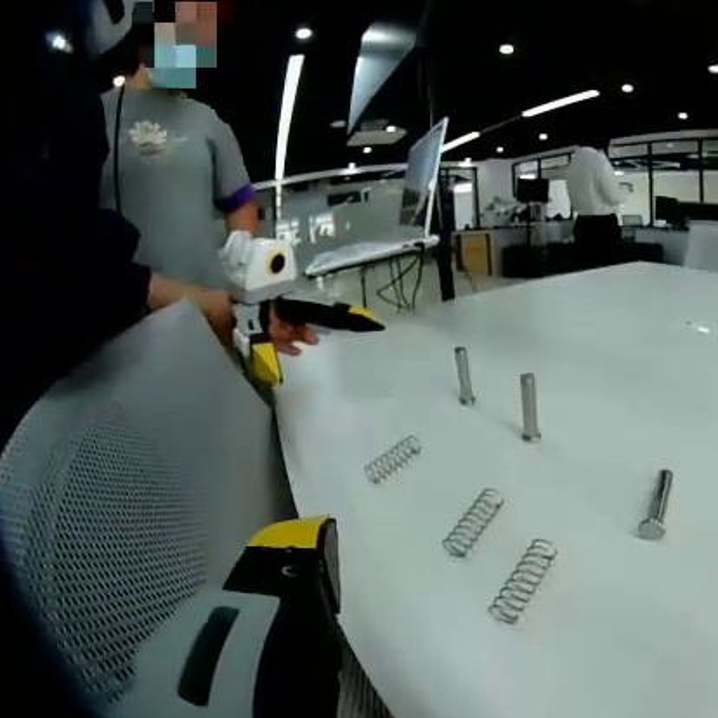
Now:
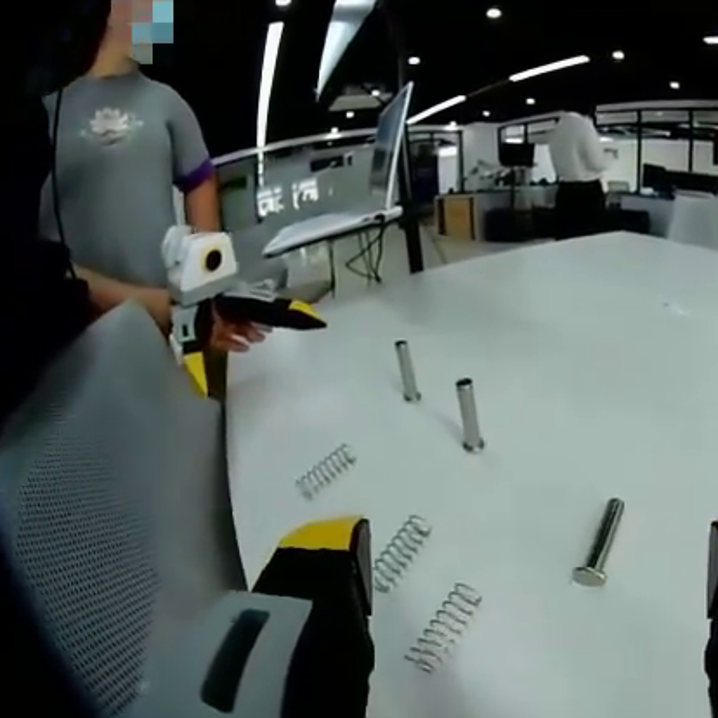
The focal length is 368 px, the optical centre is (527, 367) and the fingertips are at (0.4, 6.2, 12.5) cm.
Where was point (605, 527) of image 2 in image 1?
[659, 492]
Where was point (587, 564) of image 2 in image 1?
[648, 519]
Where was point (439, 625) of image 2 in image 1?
[518, 579]
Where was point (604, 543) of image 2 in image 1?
[659, 504]
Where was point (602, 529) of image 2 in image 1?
[656, 494]
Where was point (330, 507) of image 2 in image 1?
[396, 491]
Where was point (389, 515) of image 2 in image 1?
[460, 493]
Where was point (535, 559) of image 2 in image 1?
[599, 519]
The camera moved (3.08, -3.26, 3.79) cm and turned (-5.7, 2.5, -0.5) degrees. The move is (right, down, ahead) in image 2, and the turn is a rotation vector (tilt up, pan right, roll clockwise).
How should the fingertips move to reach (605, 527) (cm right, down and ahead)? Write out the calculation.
Match in image 1: (659, 492)
Lens distortion: large, but it mostly cancels out here
With the camera's turn undone = (659, 492) rotated by (5.7, -2.5, 0.5) degrees = (637, 452)
Parallax in y = 452 - 527 = -75 px
Pixels from centre = 452 - 367 = 85 px
Depth = (focal length × move down - pixels from centre × move ahead) / parallax = (368 × (-3.26) - 85 × 3.79) / (-75) = (-1199.68 - 322.15) / (-75) = -1521.83 / (-75) = 20.3 cm
Right of the camera ≈ 4.7 cm
Down from the camera ≈ 9.6 cm
Offset = (right, down, depth) - fingertips = (4.7, 9.6, 20.3) - (0.4, 6.2, 12.5) = (4.3, 3.4, 7.8) cm
Would the fingertips close on that exact spot? no
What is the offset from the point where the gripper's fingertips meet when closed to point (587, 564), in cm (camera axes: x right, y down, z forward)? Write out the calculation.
Match in image 1: (648, 519)
Lens distortion: too large to triangulate
Depth ≈ 17.6 cm
Right of the camera ≈ 3.2 cm
Down from the camera ≈ 10.6 cm
Offset = (right, down, depth) - fingertips = (3.2, 10.6, 17.6) - (0.4, 6.2, 12.5) = (2.8, 4.4, 5.1) cm
Would the fingertips close on that exact spot? no
